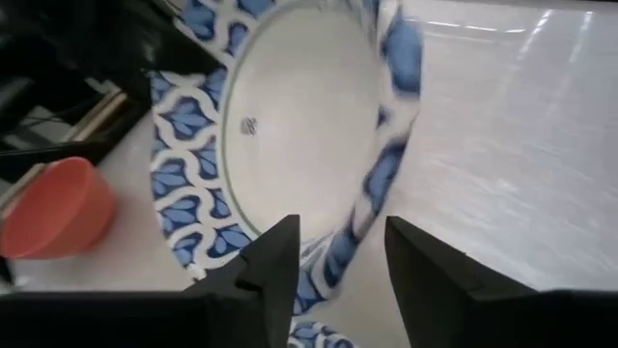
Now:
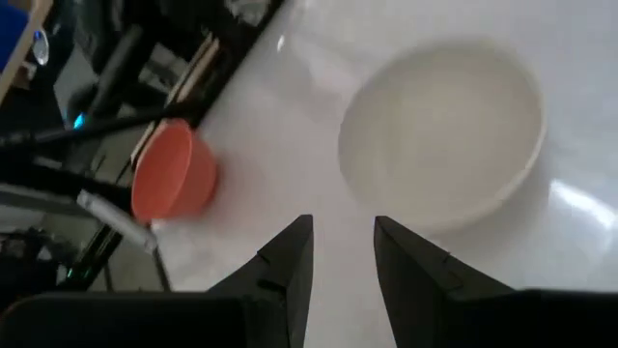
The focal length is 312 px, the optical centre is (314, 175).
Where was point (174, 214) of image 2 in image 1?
[58, 247]
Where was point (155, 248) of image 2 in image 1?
hidden
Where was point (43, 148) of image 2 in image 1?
out of view
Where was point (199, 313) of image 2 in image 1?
on the gripper
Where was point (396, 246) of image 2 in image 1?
on the gripper
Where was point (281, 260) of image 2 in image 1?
on the gripper
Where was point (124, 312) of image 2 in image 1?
on the gripper
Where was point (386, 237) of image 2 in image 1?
on the gripper
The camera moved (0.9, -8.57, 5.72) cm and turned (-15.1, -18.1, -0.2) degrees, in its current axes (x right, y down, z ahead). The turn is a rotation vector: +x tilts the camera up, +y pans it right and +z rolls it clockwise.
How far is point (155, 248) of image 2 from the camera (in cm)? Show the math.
Match in image 1: hidden, so can't triangulate
Depth by eye: about 58.6 cm
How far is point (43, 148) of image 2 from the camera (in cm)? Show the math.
Match in image 1: out of view, so can't triangulate
Depth by eye: about 49.7 cm
